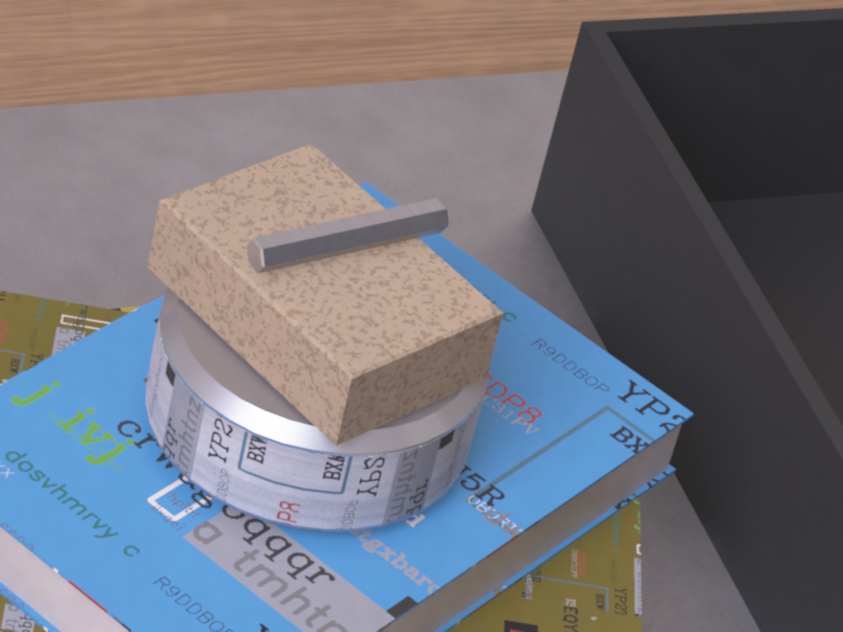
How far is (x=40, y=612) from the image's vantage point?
2.797ft

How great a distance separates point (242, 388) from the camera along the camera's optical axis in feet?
2.777

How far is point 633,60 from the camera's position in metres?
1.059

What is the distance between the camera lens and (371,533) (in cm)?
86.7

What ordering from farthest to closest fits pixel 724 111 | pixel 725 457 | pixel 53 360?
1. pixel 724 111
2. pixel 725 457
3. pixel 53 360

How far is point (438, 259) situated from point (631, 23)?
21.5cm

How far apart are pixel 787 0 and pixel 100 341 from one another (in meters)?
1.876

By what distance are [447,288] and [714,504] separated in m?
0.169

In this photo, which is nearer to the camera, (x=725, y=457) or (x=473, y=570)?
(x=473, y=570)

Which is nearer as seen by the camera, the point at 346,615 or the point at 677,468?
the point at 346,615

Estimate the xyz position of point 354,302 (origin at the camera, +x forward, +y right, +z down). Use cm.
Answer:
(84.2, -1.6, -0.3)

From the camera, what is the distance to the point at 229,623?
32.84 inches

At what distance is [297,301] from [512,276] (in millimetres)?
239

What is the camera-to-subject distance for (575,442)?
2.980ft

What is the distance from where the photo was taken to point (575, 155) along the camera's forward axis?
3.481 ft

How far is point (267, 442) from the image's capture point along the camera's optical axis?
84.2 centimetres

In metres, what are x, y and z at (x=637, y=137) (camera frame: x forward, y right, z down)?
(1.019, 0.064, -0.053)

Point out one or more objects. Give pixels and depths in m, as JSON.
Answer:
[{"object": "box", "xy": [328, 313], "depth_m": 0.838}]
